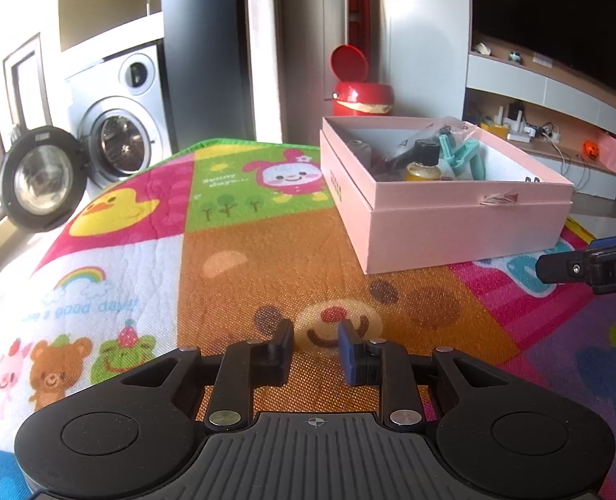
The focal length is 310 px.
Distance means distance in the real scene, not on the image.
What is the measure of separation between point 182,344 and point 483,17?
6.340ft

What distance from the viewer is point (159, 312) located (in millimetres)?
185

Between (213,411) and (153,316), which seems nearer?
(213,411)

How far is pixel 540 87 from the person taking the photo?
1.228 m

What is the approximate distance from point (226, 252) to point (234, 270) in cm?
2.5

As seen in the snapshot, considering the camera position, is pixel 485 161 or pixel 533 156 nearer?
pixel 485 161

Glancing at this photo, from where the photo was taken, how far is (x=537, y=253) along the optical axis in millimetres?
221

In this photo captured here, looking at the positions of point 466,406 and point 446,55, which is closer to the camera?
point 466,406

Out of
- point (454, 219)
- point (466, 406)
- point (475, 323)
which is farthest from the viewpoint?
point (454, 219)

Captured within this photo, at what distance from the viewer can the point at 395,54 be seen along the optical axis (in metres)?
1.279

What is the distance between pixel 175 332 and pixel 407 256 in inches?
6.29

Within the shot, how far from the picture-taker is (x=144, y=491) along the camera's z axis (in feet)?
0.115

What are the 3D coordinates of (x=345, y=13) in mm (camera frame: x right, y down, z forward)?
(165, -1086, 1088)

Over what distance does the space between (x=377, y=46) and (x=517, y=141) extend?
3.546ft

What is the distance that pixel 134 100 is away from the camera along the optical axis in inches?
40.38

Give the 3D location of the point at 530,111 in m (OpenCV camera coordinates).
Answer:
(1.549, -0.978, 1.564)

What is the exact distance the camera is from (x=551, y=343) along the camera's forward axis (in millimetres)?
146

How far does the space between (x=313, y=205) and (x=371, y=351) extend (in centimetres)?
20.6

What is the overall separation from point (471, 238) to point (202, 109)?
116.8cm

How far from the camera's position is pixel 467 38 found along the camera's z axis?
1146mm

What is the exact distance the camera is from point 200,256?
23.4 centimetres

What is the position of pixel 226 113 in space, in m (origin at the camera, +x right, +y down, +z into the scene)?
(-0.320, -0.537, 1.092)

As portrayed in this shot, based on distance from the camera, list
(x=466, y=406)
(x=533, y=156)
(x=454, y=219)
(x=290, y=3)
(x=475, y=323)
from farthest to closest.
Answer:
(x=533, y=156) > (x=290, y=3) > (x=454, y=219) > (x=475, y=323) > (x=466, y=406)
